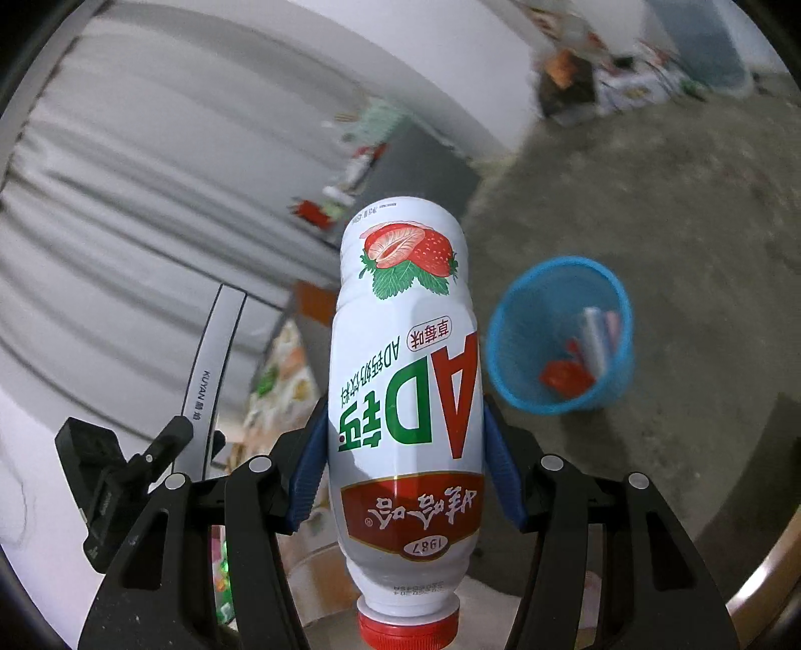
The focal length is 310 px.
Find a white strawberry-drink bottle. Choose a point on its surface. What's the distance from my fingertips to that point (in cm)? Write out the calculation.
Where the fingertips would meet: pixel (412, 414), depth ~ 12.9 cm
White strawberry-drink bottle: pixel (404, 389), depth ~ 9.9 cm
Ahead = object depth - fingertip depth = 9.9 - 12.9 = -3.0 cm
Right of the fingertips ~ -0.3 cm
Down from the fingertips ~ -1.7 cm
Distance = sqrt(ahead**2 + right**2 + down**2) = sqrt((-3.0)**2 + (-0.3)**2 + (-1.7)**2) = 3.5 cm
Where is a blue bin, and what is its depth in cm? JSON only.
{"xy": [535, 319], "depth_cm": 54.3}
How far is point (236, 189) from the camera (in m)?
1.008
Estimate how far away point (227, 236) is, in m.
1.007
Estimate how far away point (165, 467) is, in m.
0.125
